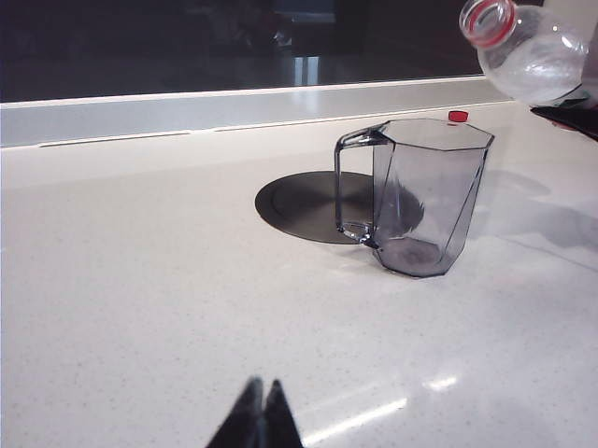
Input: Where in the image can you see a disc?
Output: (301, 203)
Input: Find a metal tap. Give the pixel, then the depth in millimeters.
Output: I don't see a metal tap.
